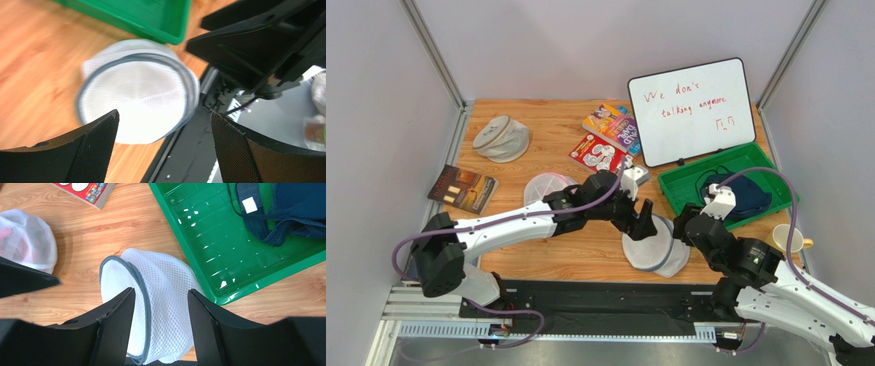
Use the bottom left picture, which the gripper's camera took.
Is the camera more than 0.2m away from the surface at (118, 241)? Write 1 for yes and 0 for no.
1
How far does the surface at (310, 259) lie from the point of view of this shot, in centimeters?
~19.8cm
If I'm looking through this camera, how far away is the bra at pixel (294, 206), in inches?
~9.0in
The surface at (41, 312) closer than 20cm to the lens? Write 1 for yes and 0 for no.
0
